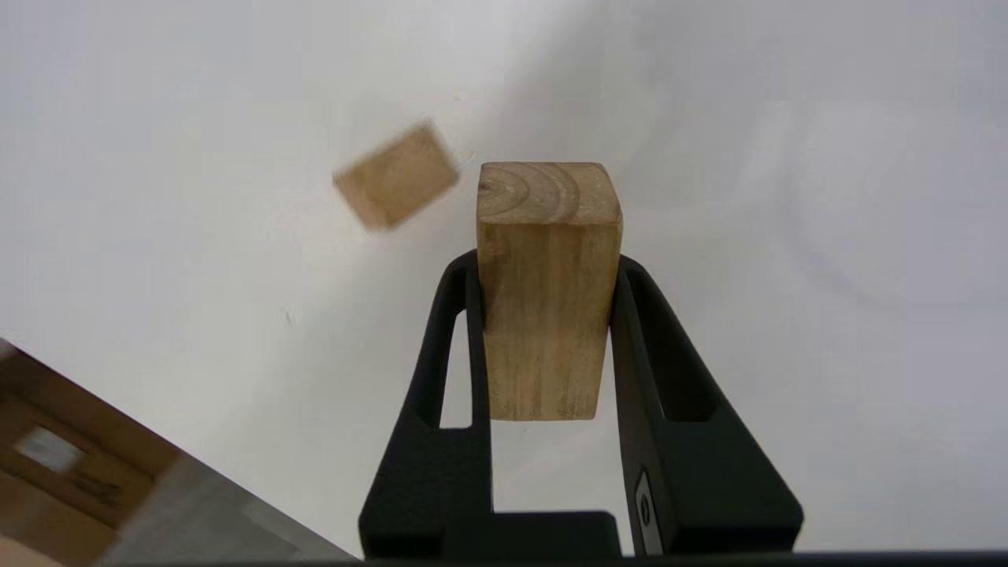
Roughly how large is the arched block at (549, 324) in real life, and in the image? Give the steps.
True size ≈ 6.4 cm
Opposite edges: (549, 162), (549, 420)
Size in pixels = 420 − 162 = 258 px
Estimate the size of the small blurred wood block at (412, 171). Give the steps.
True size ≈ 4.7 cm
Opposite edges: (351, 209), (447, 150)
Size in pixels = √((447 − 351)² + (209 − 150)²) = 113 px
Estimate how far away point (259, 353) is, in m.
0.26
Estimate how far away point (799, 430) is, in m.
0.24
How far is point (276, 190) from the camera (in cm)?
21.5
